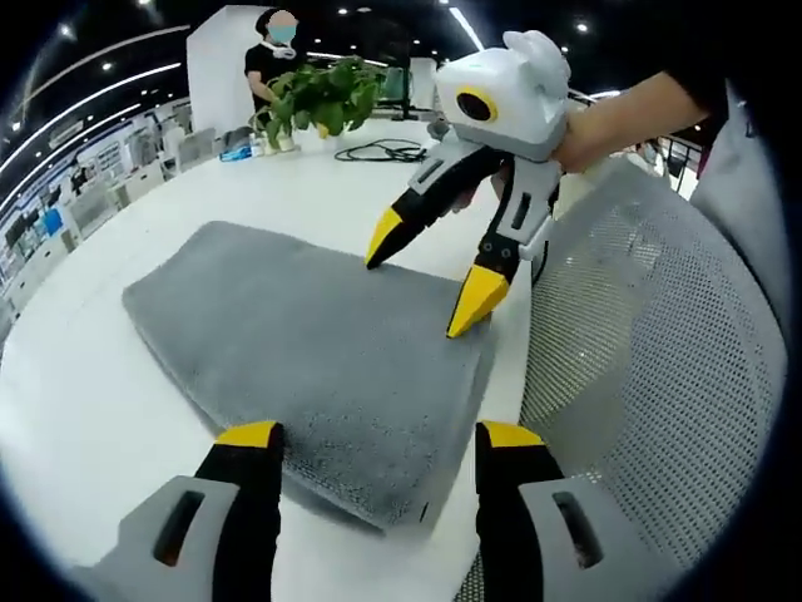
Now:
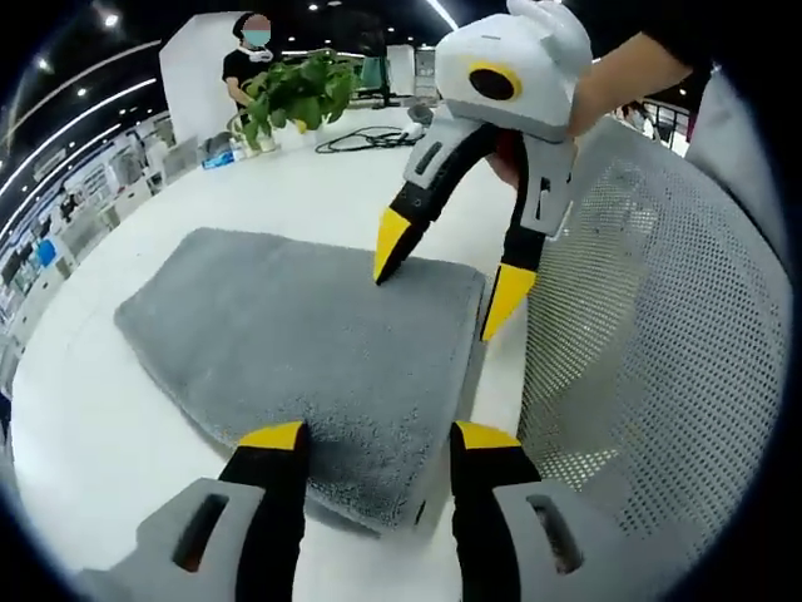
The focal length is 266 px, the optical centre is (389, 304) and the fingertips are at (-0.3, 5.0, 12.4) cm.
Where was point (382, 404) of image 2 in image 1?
[394, 409]
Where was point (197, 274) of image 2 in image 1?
[211, 266]
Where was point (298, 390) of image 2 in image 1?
[309, 390]
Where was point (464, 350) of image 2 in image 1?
[472, 365]
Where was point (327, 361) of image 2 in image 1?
[337, 365]
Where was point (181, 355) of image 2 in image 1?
[190, 344]
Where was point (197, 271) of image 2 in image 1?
[211, 263]
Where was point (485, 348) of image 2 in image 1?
[491, 363]
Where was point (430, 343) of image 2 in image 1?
[442, 355]
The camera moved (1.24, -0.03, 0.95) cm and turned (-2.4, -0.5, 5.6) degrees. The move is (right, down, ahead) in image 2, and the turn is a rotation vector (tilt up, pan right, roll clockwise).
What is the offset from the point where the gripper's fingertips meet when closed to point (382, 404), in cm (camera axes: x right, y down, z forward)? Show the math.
In image 1: (394, 409)
Lens distortion: small
Without the rotation = (394, 409) rotated by (2.4, 0.5, -5.6) degrees = (406, 395)
Parallax in x = 406 − 382 = 24 px
Pixels from centre = 406 − 389 = 17 px
Depth = (focal length × move right − pixels from centre × move ahead) / parallax = (266 × 1.24 − 17 × 0.95) / 24 = (329.84 − 16.15) / 24 = 313.69 / 24 = 13.1 cm
Right of the camera ≈ -0.4 cm
Down from the camera ≈ 5.2 cm
From the fingertips = (right, down, depth) − fingertips = (-0.4, 5.2, 13.1) − (-0.3, 5.0, 12.4) = (-0.1, 0.2, 0.7) cm
If I closed now, would that point be between the fingertips? maybe
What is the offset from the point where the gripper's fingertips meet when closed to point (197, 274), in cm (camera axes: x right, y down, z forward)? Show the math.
In image 1: (211, 266)
Lens distortion: too large to triangulate
Depth by eye ≈ 22.2 cm
Right of the camera ≈ -20.0 cm
Down from the camera ≈ -3.1 cm
From the fingertips = (right, down, depth) − fingertips = (-20.0, -3.1, 22.2) − (-0.3, 5.0, 12.4) = (-19.7, -8.1, 9.8) cm
If I closed now, would that point be between the fingertips? no
